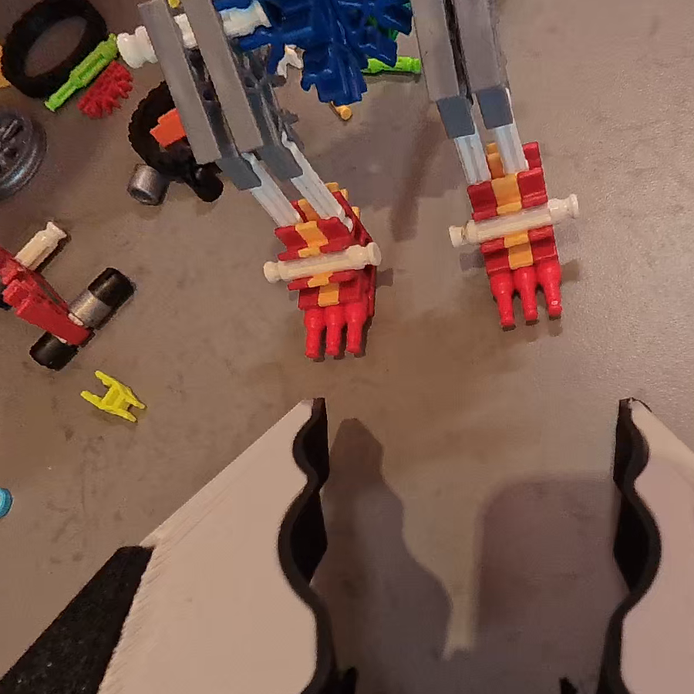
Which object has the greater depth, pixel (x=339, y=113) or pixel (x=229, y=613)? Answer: Pixel (x=339, y=113)
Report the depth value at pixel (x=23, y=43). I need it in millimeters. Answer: 313 millimeters
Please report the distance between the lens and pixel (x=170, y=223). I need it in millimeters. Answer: 240 millimeters
